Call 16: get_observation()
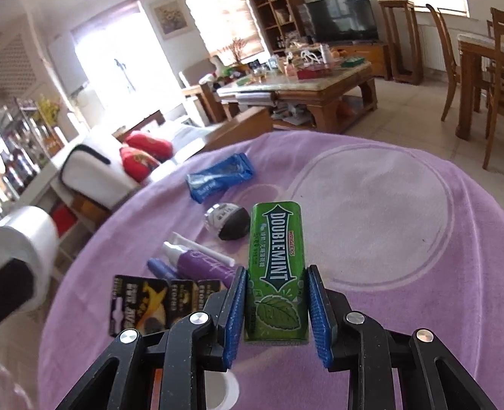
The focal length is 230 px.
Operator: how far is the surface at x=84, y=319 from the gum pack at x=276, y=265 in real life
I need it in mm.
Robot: 263
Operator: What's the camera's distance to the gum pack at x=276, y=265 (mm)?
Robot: 108
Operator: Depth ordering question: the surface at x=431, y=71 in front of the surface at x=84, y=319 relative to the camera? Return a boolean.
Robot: false
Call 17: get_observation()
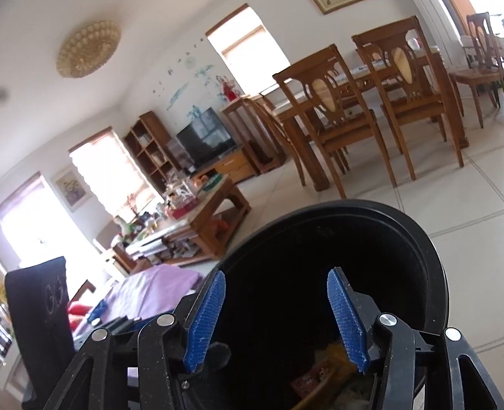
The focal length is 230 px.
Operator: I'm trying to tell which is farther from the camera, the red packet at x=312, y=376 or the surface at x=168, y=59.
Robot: surface at x=168, y=59
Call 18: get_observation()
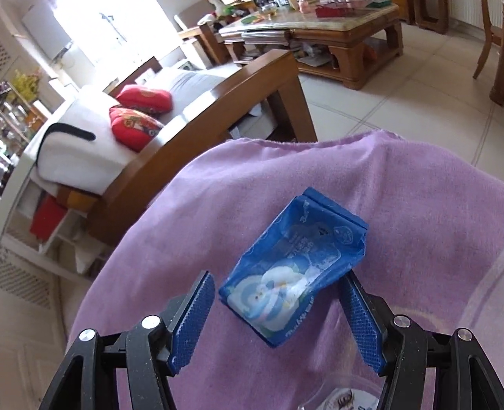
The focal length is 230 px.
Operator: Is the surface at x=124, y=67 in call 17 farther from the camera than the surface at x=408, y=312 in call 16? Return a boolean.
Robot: true
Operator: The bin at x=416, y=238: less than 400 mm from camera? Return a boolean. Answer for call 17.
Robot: true
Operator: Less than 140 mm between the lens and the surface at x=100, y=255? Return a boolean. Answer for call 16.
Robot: false
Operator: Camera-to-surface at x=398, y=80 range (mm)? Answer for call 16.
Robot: 2138
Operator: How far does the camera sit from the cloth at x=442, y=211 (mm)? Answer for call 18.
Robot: 100
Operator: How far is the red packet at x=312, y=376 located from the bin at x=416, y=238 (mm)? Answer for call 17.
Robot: 294
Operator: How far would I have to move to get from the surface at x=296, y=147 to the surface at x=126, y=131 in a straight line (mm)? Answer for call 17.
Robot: 3985
